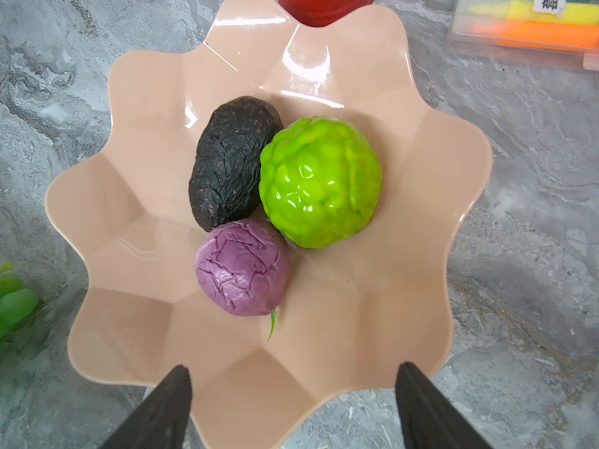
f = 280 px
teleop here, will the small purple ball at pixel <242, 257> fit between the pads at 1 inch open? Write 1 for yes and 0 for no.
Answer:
0
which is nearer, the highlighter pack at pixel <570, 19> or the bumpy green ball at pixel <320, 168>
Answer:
The bumpy green ball.
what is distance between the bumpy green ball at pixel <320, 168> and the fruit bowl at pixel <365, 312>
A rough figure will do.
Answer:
About 3 inches.
